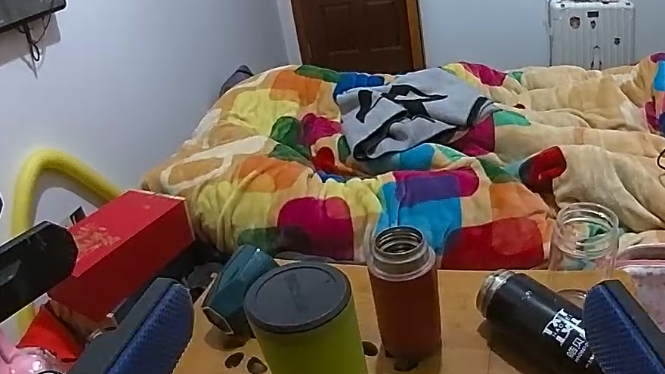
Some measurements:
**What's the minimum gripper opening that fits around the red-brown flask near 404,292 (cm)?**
Around 5.8 centimeters.

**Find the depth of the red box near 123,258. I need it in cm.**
Around 65.1 centimeters.

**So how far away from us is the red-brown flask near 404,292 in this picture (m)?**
Around 0.383 meters.

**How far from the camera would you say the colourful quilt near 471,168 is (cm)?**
Around 83.3 centimeters.

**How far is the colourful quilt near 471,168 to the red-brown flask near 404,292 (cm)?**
Around 48.0 centimeters.

